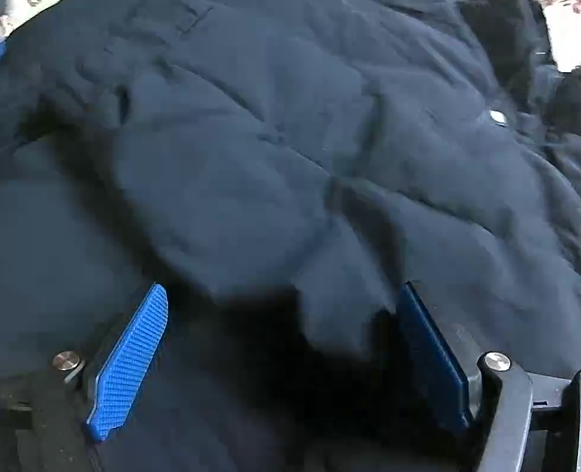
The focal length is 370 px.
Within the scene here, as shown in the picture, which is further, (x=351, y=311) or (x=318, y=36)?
(x=318, y=36)

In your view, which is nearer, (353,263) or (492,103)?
(353,263)

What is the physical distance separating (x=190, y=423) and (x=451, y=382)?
8.1cm

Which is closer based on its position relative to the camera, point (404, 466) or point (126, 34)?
point (404, 466)

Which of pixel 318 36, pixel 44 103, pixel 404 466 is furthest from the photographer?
pixel 318 36

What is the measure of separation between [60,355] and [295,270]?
7.7cm

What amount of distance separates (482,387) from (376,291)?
0.057m

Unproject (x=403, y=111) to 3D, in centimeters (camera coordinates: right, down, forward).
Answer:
(5.8, -6.2, 17.1)

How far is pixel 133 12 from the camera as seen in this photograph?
15.8 cm

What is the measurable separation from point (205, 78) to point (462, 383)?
0.492 feet

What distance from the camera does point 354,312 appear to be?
0.377ft

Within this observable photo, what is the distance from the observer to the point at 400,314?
0.107 metres

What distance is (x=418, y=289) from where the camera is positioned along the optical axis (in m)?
0.098

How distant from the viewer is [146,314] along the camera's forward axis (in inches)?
3.60

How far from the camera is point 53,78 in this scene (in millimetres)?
141

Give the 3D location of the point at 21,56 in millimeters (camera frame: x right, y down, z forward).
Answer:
(-149, -94, 142)

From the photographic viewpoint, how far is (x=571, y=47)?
451mm

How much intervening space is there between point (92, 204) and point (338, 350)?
105 mm

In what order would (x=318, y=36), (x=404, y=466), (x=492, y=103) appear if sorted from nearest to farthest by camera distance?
(x=404, y=466) → (x=318, y=36) → (x=492, y=103)

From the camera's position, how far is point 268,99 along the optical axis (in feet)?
0.516

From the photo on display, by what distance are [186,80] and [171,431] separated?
13.8cm

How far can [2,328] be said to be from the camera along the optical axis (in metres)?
0.097

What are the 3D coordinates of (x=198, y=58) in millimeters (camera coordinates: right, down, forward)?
(-43, -82, 151)
